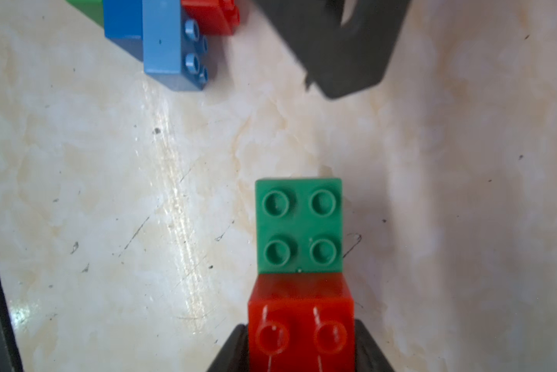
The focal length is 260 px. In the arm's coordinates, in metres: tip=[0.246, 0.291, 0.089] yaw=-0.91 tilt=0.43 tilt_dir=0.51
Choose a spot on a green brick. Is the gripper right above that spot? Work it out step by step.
Green brick: pixel (298, 228)
Where the gripper would land: (301, 339)
Error right in the image ≈ -0.001 m
Error up in the image ≈ 0.038 m
Image right, in the arm's axes = (cos(yaw), sin(yaw)) = (cos(-0.91), sin(-0.91)) = (0.614, -0.790)
Image up, in the arm's axes = (-sin(yaw), cos(yaw)) = (0.790, 0.614)
Move = error right × image right + error up × image up = -0.001 × (0.614, -0.790) + 0.038 × (0.790, 0.614) = (0.029, 0.024) m
Target = tip + move = (0.246, 0.291) + (0.029, 0.024) = (0.275, 0.315) m
Length of the move = √(0.029² + 0.024²) = 0.038 m
Lined up (within 0.02 m)? 0.038 ≥ 0.02, so no
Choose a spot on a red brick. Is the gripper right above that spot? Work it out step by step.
Red brick: pixel (300, 351)
Where the gripper would land: (301, 339)
Error right in the image ≈ -0.002 m
Error up in the image ≈ 0.003 m
Image right, in the arm's axes = (cos(yaw), sin(yaw)) = (cos(-0.91), sin(-0.91)) = (0.614, -0.790)
Image up, in the arm's axes = (-sin(yaw), cos(yaw)) = (0.790, 0.614)
Move = error right × image right + error up × image up = -0.002 × (0.614, -0.790) + 0.003 × (0.790, 0.614) = (0.001, 0.003) m
Target = tip + move = (0.246, 0.291) + (0.001, 0.003) = (0.247, 0.294) m
Length of the move = √(0.001² + 0.003²) = 0.003 m
Lined up (within 0.02 m)? 0.003 < 0.02, so yes
